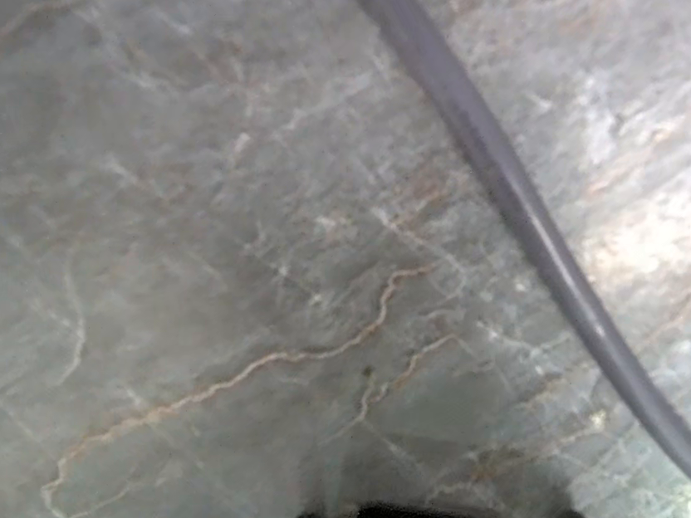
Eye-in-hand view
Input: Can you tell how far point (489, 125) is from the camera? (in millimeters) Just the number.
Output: 66
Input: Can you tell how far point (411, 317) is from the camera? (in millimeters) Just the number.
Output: 80
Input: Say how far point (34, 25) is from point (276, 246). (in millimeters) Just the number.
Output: 37
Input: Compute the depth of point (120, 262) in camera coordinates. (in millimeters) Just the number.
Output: 82
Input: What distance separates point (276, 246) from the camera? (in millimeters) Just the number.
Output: 78
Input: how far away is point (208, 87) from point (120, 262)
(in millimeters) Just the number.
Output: 27
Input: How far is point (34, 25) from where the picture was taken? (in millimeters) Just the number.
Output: 70
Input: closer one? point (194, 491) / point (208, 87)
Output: point (208, 87)
